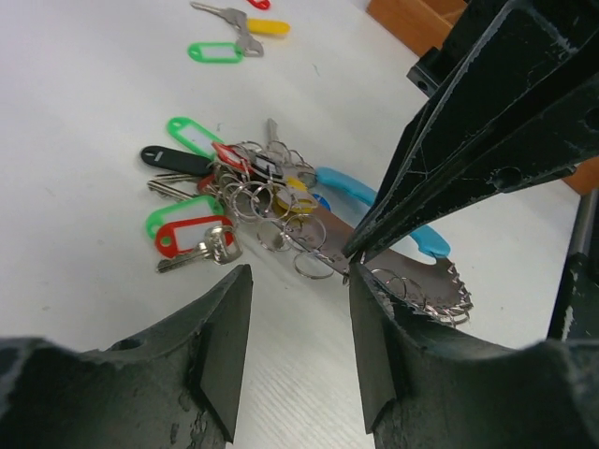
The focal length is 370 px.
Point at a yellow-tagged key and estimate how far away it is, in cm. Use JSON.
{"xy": [256, 25], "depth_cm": 35.5}
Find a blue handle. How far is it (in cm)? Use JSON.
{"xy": [433, 245], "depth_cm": 24.6}
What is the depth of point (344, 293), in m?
0.247
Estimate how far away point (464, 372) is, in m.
0.044
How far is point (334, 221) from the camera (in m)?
0.212
